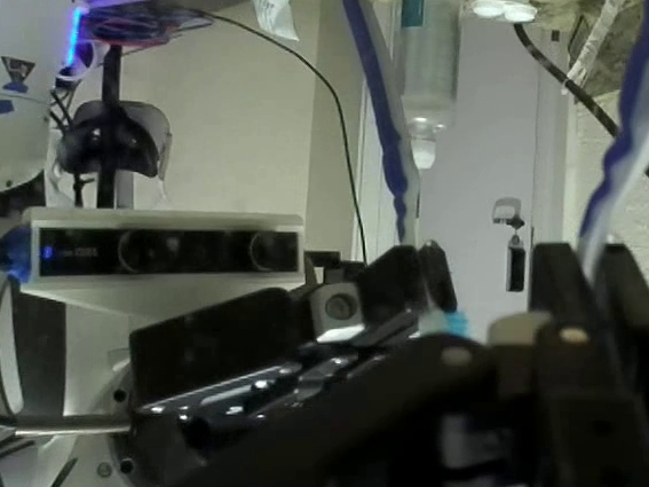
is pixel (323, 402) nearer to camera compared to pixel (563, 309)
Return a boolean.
true
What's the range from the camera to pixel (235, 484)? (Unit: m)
0.095 m
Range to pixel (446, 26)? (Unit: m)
0.679 m
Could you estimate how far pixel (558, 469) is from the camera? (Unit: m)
0.088 m
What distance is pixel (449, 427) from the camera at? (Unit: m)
0.117 m
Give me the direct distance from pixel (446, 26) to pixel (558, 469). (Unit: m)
0.629 m
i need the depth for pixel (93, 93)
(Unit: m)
1.379 m
